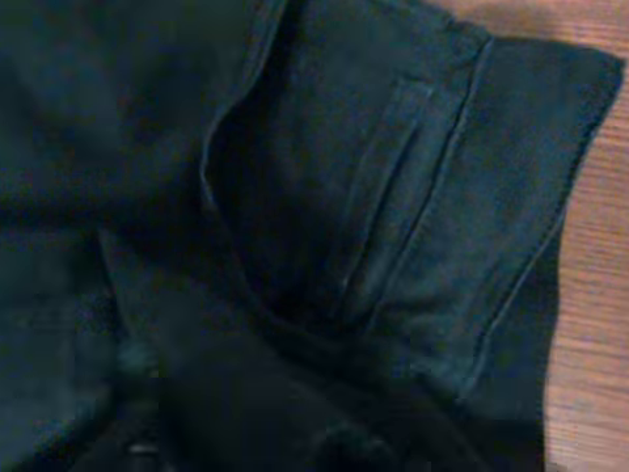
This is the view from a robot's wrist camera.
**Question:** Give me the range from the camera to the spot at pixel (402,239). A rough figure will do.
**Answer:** 16 centimetres

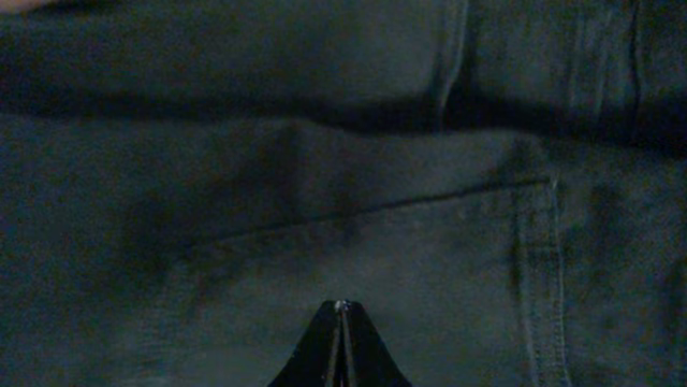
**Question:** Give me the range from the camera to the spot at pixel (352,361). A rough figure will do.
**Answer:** 6 centimetres

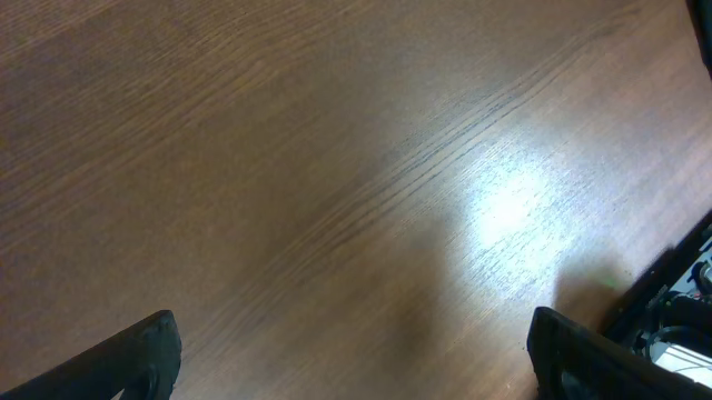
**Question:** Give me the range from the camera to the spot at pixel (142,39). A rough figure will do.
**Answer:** 28 centimetres

